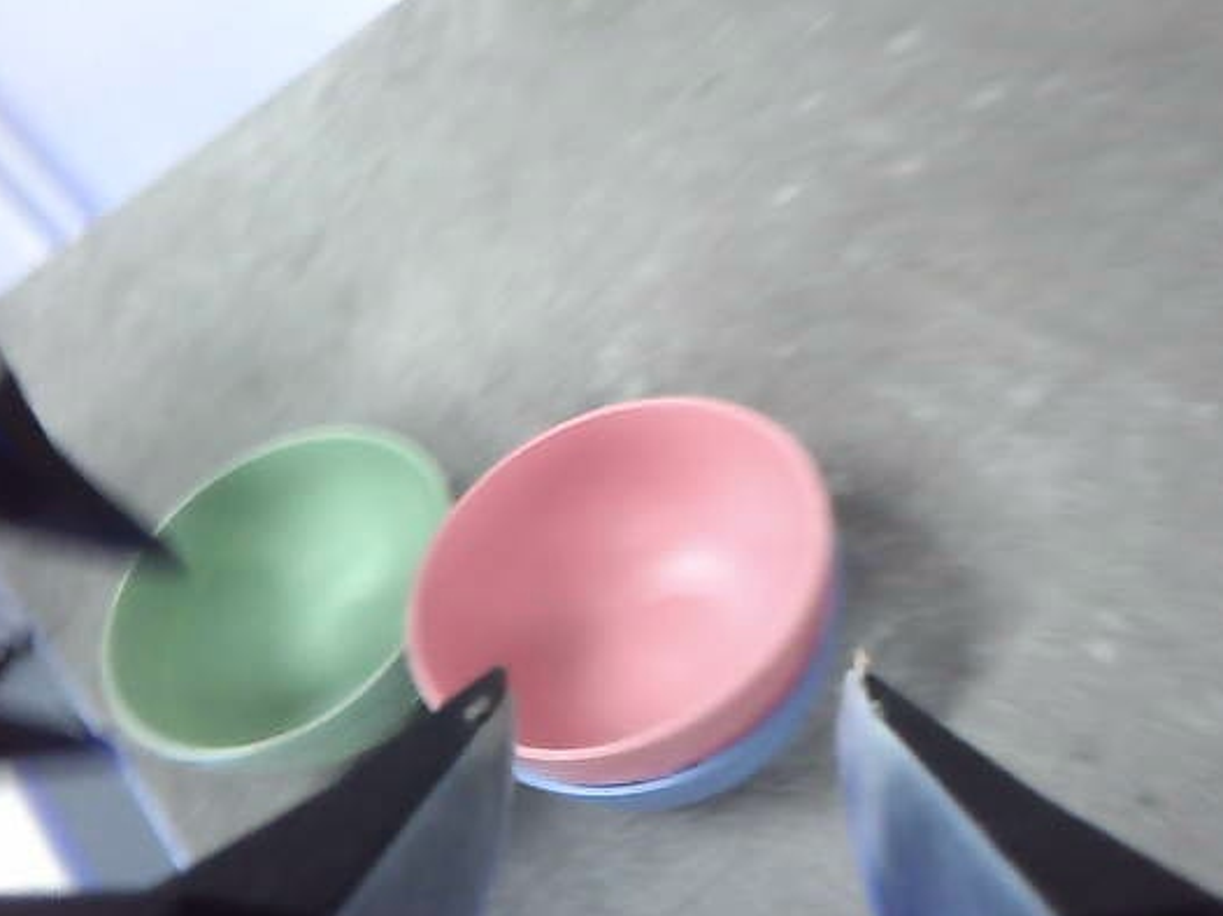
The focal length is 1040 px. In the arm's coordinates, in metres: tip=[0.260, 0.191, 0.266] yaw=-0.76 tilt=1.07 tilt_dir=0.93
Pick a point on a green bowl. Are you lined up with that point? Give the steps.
Green bowl: at (254, 656)
Where the gripper would land if it went straight down: below the image
Error right in the image ≈ -0.246 m
Error up in the image ≈ 0.177 m
Image right, in the arm's axes = (cos(yaw), sin(yaw)) = (cos(-0.76), sin(-0.76)) = (0.725, -0.689)
Image up, in the arm's axes = (-sin(yaw), cos(yaw)) = (0.689, 0.725)
Move = error right · image right + error up · image up = -0.246 · (0.725, -0.689) + 0.177 · (0.689, 0.725) = (-0.056, 0.298) m
New position = tip + move = (0.260, 0.191) + (-0.056, 0.298) = (0.204, 0.489) m
Distance to move = √((-0.056)² + 0.298²) = 0.303 m
Lined up (within 0.02 m)? 0.303 ≥ 0.02, so no
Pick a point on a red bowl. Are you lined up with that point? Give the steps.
Red bowl: at (638, 563)
Where the gripper would land if it went straight down: below the image
Error right in the image ≈ -0.065 m
Error up in the image ≈ 0.188 m
Image right, in the arm's axes = (cos(yaw), sin(yaw)) = (cos(-0.76), sin(-0.76)) = (0.725, -0.689)
Image up, in the arm's axes = (-sin(yaw), cos(yaw)) = (0.689, 0.725)
Move = error right · image right + error up · image up = -0.065 · (0.725, -0.689) + 0.188 · (0.689, 0.725) = (0.082, 0.181) m
New position = tip + move = (0.260, 0.191) + (0.082, 0.181) = (0.342, 0.372) m
Distance to move = √(0.082² + 0.181²) = 0.199 m
Lined up (within 0.02 m)? 0.199 ≥ 0.02, so no
